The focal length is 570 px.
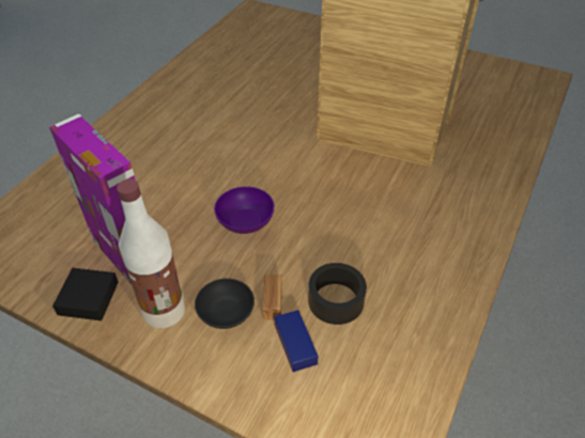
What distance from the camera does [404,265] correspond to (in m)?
1.077

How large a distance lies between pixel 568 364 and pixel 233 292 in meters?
1.123

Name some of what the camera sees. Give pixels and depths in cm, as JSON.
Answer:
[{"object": "block", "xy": [272, 296], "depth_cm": 98.3}, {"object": "bowl", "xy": [225, 303], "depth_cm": 101.0}, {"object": "box", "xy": [95, 182], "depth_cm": 85.9}]

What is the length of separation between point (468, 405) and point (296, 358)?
0.852m

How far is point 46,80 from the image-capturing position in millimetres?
2675

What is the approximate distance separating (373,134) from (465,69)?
1.464 feet

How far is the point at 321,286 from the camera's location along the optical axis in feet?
3.397

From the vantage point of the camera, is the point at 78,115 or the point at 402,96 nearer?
the point at 78,115

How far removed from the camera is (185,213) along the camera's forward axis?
1173mm

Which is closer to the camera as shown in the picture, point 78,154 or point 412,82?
point 78,154

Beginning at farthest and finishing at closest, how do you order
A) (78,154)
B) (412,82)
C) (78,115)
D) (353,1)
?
1. (412,82)
2. (353,1)
3. (78,115)
4. (78,154)

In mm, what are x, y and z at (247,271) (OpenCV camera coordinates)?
(-85, 100, 1066)

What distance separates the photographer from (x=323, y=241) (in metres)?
1.118

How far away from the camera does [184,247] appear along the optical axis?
110.8cm

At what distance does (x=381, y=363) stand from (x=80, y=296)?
531mm

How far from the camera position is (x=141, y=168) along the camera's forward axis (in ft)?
4.172

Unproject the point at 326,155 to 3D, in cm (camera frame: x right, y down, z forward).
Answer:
(7.7, -14.4, 130.0)

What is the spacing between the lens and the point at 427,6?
103.4 cm
